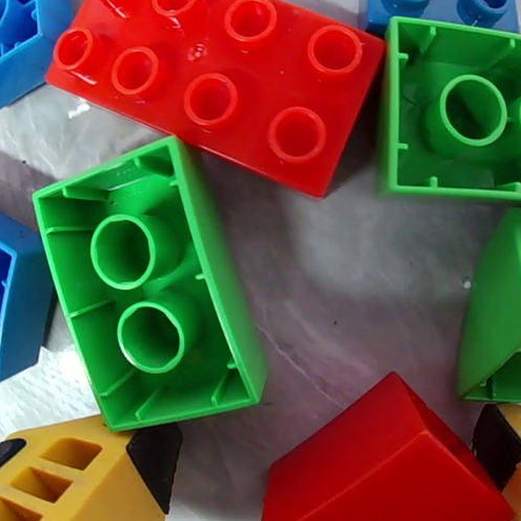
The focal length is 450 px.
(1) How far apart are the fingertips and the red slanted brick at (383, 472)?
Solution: 27 mm
